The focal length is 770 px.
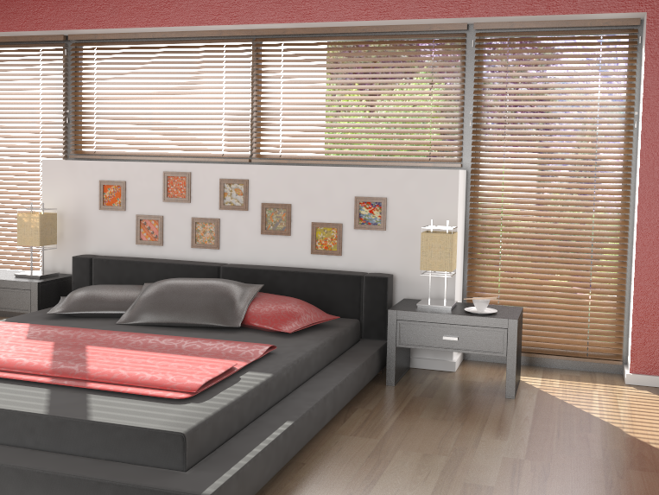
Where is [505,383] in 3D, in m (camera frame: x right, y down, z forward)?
(1.00, 0.77, 4.34)

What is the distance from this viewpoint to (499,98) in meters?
4.61

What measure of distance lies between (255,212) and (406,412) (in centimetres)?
173

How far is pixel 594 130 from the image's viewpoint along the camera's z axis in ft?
14.8

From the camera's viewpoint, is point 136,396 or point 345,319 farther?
point 345,319

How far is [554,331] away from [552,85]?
1.48 meters

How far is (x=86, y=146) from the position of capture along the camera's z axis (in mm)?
5568

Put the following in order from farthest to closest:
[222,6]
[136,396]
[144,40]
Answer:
[144,40] > [222,6] > [136,396]

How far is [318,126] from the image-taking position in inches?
196

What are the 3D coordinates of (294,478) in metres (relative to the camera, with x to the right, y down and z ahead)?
(-0.13, 0.88, 2.97)

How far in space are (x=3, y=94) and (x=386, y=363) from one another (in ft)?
11.6

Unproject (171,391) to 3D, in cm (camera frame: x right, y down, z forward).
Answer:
(-59, 54, 293)

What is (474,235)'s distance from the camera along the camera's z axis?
4734mm

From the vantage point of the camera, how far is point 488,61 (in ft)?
15.2

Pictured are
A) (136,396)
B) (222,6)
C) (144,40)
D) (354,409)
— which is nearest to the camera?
(136,396)

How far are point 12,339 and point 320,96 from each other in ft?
7.96

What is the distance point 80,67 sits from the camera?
5.53 metres

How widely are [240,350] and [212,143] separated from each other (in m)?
2.11

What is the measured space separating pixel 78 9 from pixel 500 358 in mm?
3681

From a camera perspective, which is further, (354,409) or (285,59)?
(285,59)

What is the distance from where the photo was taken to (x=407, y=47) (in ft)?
15.7

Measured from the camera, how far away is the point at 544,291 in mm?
4703

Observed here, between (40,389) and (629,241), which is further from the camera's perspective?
(629,241)
